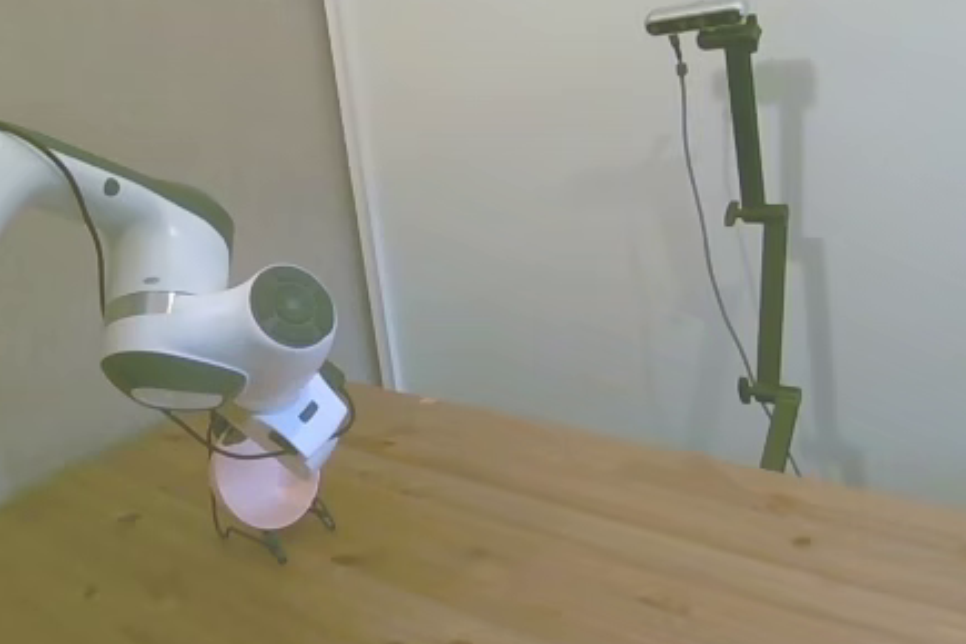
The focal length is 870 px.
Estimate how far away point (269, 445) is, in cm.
83.8
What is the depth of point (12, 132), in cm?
58.3
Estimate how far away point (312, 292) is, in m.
0.67
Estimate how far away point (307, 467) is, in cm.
80.2
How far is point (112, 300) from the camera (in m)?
0.68
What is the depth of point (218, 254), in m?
0.71
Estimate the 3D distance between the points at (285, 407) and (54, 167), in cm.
27.8
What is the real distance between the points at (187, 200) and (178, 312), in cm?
10.0
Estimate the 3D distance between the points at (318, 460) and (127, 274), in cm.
25.3
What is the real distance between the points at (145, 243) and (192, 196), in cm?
5.5
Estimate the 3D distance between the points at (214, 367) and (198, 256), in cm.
9.2
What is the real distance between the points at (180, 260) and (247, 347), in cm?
9.1
